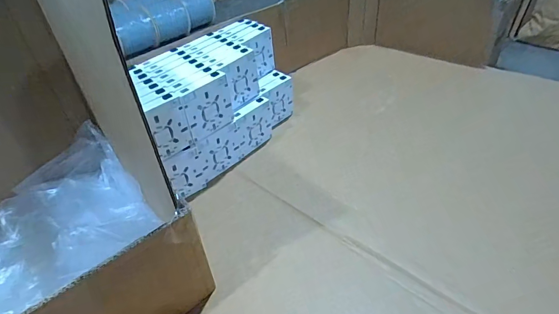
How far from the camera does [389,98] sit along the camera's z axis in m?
0.789

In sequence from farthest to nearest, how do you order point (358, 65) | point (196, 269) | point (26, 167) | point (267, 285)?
point (358, 65) → point (26, 167) → point (267, 285) → point (196, 269)

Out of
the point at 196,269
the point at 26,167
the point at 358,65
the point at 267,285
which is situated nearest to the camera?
the point at 196,269

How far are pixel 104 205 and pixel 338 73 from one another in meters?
0.606

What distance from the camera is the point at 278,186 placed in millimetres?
604

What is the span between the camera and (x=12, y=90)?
460 millimetres

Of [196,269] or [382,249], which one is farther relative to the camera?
[382,249]

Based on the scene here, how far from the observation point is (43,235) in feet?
1.514

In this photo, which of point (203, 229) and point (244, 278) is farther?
point (203, 229)

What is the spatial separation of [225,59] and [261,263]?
1.086ft

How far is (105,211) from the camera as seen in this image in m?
0.508

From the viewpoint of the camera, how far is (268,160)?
2.148 ft

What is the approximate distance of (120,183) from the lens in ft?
1.797

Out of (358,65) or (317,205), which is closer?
(317,205)

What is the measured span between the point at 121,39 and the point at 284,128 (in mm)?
2252

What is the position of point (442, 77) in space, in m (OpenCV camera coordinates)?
(0.382, -0.186, 0.836)

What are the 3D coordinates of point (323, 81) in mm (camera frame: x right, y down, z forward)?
(106, -182, 853)

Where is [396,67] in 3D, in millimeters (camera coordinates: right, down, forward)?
(290, -222, 881)

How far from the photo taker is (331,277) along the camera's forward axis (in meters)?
0.463

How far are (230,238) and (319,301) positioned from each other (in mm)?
157

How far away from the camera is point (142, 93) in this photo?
515mm

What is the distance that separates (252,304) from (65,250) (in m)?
0.229

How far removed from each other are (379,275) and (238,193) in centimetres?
25.5
